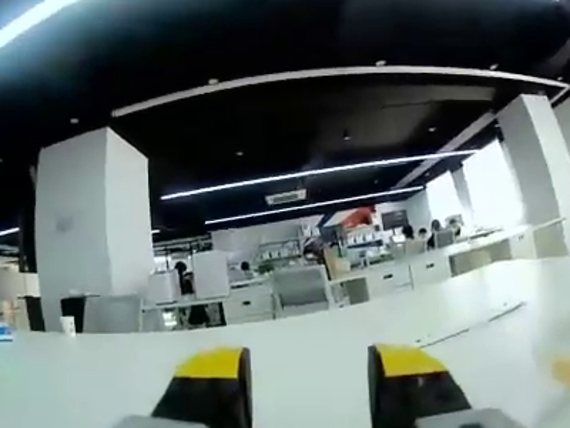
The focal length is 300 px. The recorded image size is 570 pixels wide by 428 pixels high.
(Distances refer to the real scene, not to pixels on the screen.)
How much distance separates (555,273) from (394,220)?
4.778 metres

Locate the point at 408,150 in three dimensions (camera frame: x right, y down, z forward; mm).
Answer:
(2283, -1179, 5175)

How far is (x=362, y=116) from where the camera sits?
3.858 metres

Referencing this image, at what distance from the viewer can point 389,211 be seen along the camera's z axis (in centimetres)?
528.9

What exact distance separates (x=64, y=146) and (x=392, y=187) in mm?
5315

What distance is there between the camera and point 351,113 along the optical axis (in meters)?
3.760

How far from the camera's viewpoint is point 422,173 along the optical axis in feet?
17.657

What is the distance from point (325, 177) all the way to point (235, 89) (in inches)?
110.30

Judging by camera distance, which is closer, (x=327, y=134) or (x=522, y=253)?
(x=522, y=253)

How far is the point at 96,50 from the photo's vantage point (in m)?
1.930

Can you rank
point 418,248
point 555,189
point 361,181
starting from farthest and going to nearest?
1. point 361,181
2. point 418,248
3. point 555,189

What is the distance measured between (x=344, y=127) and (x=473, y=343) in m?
4.005

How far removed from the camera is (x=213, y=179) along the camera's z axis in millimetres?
4919

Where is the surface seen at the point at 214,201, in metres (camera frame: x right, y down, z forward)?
(-1.262, -0.213, 5.279)

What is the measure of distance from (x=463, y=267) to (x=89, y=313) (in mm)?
4079

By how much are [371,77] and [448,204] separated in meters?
3.566

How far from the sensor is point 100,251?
7.943 feet

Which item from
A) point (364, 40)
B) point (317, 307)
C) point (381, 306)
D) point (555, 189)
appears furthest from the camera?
point (555, 189)

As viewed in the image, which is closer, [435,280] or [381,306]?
[381,306]

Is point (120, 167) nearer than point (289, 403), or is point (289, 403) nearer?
point (289, 403)

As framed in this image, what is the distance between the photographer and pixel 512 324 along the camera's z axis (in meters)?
0.392

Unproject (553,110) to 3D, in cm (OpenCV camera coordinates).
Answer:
(472.9, -182.5, 347.5)

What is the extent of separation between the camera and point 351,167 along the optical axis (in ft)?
17.378
